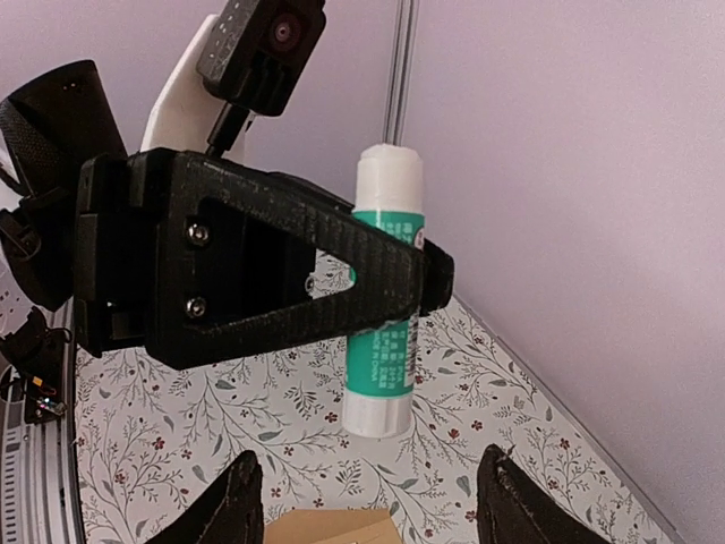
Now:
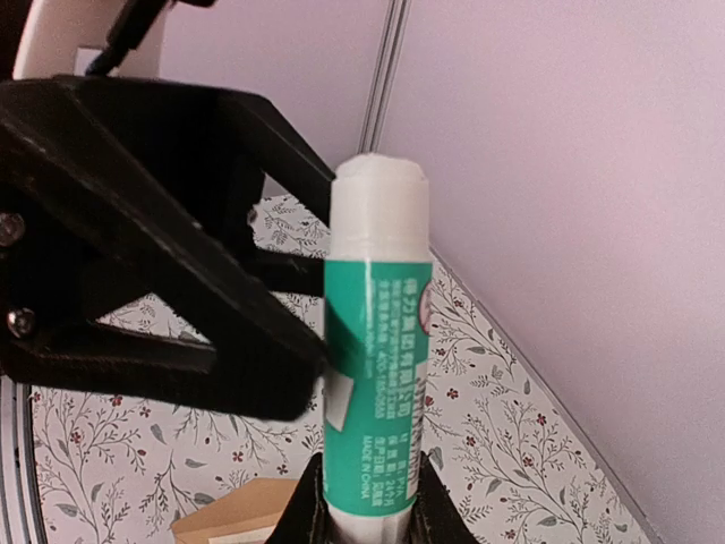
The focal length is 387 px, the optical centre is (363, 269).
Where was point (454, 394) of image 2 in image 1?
[479, 426]
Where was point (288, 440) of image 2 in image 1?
[323, 476]
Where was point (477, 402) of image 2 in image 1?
[501, 432]
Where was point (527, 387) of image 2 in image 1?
[549, 414]
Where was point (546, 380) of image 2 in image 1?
[567, 405]
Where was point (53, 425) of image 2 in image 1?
[98, 467]
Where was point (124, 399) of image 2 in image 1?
[166, 443]
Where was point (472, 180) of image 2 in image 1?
[483, 223]
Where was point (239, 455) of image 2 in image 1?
[277, 490]
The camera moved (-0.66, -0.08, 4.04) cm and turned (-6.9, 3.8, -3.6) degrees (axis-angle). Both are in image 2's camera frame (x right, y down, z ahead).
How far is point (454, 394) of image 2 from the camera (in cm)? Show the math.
In image 1: (479, 426)
Lens distortion: too large to triangulate
Depth ≈ 51.2 cm
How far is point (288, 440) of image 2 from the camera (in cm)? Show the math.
In image 1: (323, 476)
Lens distortion: too large to triangulate
Depth ≈ 42.7 cm
